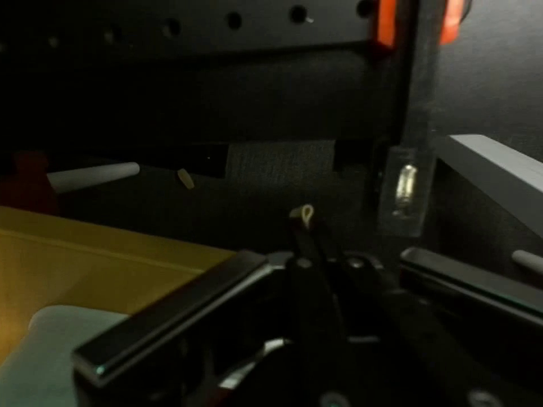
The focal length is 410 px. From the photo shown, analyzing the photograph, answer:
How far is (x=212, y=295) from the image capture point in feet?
0.357

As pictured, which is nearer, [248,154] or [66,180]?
[66,180]

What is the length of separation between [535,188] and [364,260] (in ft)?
1.671

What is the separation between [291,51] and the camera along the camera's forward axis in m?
0.175

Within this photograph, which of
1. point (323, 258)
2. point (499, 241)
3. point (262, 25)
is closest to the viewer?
point (323, 258)

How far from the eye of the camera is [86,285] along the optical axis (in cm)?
22.8

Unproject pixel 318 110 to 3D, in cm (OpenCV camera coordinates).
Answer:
(2.0, -4.1, 18.4)

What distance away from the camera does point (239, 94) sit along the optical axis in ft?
0.601

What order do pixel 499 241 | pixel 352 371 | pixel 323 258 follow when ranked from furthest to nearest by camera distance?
pixel 499 241
pixel 323 258
pixel 352 371

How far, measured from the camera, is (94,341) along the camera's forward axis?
90 millimetres

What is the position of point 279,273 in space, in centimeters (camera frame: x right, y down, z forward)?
(0.2, 2.2, 13.0)

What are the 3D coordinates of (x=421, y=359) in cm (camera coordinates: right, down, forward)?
(2.9, 3.0, 8.3)

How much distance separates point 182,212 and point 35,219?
822 mm

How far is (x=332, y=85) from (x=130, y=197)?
94.4 cm

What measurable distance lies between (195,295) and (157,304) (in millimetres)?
10

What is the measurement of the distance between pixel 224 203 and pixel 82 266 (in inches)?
31.99

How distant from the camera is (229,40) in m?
0.170

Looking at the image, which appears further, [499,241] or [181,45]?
[499,241]

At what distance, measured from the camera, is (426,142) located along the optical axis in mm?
147

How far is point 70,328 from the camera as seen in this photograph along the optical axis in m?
0.213

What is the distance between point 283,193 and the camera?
101.5 centimetres

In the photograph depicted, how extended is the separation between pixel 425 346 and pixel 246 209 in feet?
3.122

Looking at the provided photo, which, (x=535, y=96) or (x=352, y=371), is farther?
(x=535, y=96)
